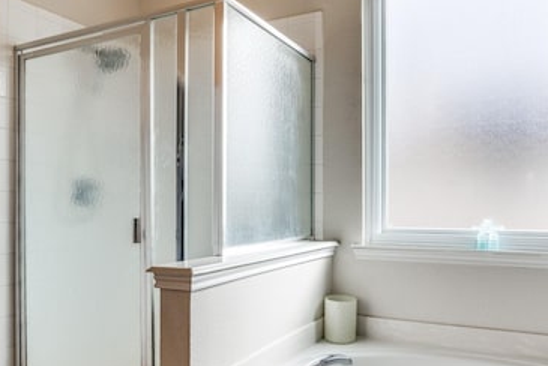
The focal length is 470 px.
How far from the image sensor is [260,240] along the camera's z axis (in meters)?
1.84

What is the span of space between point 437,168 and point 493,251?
44cm

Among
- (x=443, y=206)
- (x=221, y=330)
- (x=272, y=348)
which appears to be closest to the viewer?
(x=221, y=330)

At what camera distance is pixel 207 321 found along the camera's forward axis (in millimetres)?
1421

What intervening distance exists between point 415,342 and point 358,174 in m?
0.80

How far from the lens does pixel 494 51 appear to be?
2.02m

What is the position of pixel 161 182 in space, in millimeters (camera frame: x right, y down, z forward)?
(-441, 0, 1899)

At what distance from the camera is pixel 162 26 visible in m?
1.90

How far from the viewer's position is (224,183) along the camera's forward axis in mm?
1622

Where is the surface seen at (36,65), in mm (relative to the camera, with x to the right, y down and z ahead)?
(-1110, -550, 2310)

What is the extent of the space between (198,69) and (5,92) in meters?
1.12

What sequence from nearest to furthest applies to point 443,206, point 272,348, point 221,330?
point 221,330
point 272,348
point 443,206

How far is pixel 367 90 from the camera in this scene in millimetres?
2233

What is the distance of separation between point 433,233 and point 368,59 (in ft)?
2.85

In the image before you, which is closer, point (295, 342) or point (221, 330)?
point (221, 330)

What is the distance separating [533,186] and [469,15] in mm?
806

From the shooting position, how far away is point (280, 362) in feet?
5.88

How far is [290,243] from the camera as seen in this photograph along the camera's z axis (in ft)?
6.69

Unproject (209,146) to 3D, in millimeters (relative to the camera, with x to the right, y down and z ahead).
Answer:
(-223, -126, 1678)

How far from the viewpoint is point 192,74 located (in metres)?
1.77

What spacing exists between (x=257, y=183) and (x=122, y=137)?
25.7 inches

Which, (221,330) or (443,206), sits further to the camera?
(443,206)

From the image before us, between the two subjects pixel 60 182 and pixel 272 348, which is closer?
pixel 272 348
